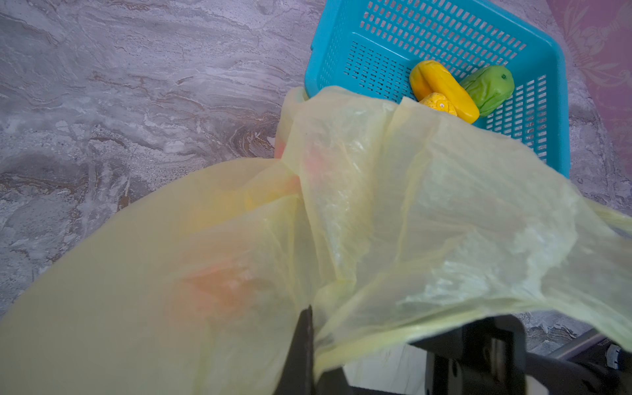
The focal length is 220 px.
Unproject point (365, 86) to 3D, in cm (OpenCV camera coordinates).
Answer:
(8.6, -16.7, 37.1)

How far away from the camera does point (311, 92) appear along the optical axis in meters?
0.229

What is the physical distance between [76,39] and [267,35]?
0.814 ft

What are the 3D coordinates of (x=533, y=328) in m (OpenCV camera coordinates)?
(0.344, 0.198, 0.348)

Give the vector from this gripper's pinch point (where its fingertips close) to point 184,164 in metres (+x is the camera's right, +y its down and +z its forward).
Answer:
(-0.166, -0.086, 0.192)

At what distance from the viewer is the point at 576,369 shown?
10.1 centimetres

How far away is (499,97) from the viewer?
13.74 inches

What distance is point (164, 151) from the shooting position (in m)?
0.284

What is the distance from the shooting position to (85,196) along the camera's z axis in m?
0.255

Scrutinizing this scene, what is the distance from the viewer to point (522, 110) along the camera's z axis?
35.3 centimetres

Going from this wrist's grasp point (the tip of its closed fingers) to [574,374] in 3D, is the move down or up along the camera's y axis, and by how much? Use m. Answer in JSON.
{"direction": "down", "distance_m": 0.025}

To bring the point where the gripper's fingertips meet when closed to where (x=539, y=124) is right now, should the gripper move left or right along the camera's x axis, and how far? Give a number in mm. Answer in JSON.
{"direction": "right", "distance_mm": 333}

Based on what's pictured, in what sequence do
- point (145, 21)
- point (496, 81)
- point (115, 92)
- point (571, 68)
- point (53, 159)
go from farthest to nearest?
point (571, 68) → point (496, 81) → point (145, 21) → point (115, 92) → point (53, 159)

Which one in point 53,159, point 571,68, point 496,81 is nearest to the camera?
point 53,159

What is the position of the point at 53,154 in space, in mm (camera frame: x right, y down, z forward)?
(-302, -43, 257)

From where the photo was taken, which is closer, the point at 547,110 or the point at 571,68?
the point at 547,110

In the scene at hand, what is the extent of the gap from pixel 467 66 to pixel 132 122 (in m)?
0.527

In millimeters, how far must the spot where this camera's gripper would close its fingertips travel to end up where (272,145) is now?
258

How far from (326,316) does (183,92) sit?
334mm

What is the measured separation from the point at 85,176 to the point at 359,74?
40.0cm

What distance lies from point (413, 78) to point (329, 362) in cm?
42.0

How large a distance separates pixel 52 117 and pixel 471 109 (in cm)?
56.9

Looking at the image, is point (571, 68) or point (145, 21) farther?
point (571, 68)

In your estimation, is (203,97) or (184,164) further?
(203,97)

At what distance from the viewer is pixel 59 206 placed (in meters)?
0.248

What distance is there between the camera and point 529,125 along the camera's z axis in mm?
339

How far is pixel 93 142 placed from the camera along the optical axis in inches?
10.56
